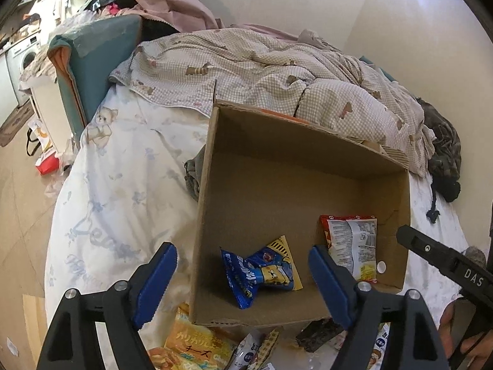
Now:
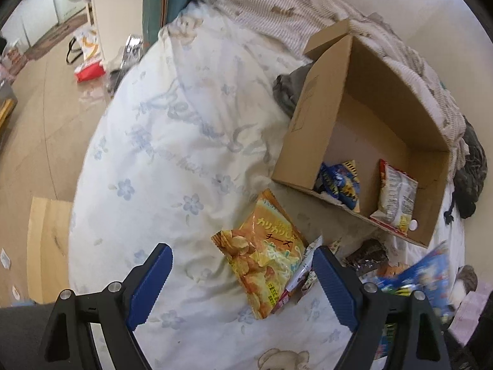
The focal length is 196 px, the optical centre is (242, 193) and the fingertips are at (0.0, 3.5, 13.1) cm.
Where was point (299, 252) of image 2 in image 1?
[219, 359]
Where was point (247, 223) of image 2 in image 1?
[170, 337]
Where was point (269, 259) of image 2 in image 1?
out of view
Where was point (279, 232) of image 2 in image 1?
[198, 342]
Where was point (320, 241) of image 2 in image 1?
[250, 339]
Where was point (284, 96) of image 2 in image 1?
[195, 185]
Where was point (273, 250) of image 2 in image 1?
[189, 363]
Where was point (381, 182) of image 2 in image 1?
[327, 243]
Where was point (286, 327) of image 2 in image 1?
out of view
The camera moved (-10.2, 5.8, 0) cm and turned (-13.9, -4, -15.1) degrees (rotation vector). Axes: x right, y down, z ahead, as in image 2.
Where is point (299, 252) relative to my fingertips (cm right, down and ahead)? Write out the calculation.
Match in image 1: (219, 359)
Lens distortion: too large to triangulate
Depth: about 17.5 cm
Right of the camera: about 5.5 cm
Down from the camera: about 5.6 cm
From the fingertips = (right, down, depth) - fingertips = (5.5, 5.6, 17.5) - (0.0, 3.5, 13.1) = (5.5, 2.1, 4.4) cm
Between the fingers? no
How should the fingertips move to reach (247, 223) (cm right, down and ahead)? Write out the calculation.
Match in image 1: (170, 337)
Lens distortion: too large to triangulate
Depth: about 19.2 cm
Right of the camera = (x - centre x) * depth / focal length = (247 - 242) * 19.2 / 196 = 0.5 cm
Down from the camera = (y - centre y) * depth / focal length = (223 - 193) * 19.2 / 196 = 2.9 cm
From the fingertips = (right, down, depth) - fingertips = (0.5, 2.9, 19.2) - (0.0, 3.5, 13.1) = (0.5, -0.6, 6.1) cm
Between the fingers? no
